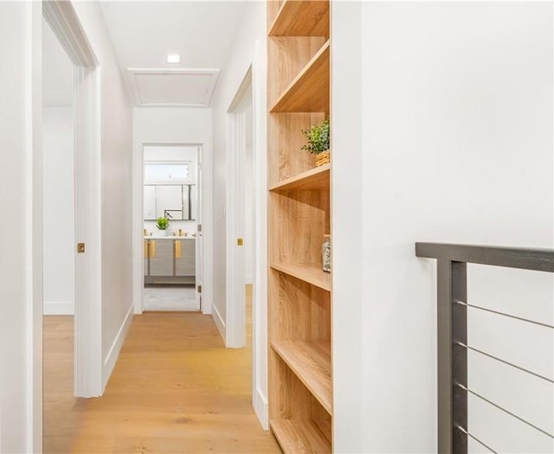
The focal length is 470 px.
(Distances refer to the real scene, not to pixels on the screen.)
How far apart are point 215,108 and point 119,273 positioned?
2035 millimetres

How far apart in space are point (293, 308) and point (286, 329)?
0.11 m

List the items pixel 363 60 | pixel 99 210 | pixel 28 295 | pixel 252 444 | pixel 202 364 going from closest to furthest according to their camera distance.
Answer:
1. pixel 363 60
2. pixel 28 295
3. pixel 252 444
4. pixel 99 210
5. pixel 202 364

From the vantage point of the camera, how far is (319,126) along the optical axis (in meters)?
2.02

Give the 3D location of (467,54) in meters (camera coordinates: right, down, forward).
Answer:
(0.51, -0.46, 1.26)

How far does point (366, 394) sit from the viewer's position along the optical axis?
1.22 metres

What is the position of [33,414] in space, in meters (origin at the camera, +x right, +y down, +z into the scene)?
(-0.78, 0.60, 1.50)

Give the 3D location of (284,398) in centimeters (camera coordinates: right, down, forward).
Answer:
(4, 84, 230)

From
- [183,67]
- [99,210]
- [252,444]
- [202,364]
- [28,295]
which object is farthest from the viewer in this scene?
[183,67]

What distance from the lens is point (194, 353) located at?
3.69 meters

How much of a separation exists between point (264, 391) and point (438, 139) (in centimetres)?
170

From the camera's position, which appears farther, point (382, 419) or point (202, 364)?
point (202, 364)

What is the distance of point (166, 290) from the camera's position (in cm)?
685

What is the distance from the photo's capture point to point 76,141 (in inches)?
109

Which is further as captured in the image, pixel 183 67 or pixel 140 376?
pixel 183 67

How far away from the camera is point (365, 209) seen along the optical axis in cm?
122

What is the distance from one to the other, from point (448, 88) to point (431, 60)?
88 mm

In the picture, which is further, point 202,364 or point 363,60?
point 202,364

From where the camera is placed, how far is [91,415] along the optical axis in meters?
2.52

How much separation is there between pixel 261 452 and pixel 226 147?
2.58m

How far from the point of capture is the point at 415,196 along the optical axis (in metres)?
1.24

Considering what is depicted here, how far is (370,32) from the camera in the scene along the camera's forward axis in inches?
47.6

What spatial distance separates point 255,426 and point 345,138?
1.69m
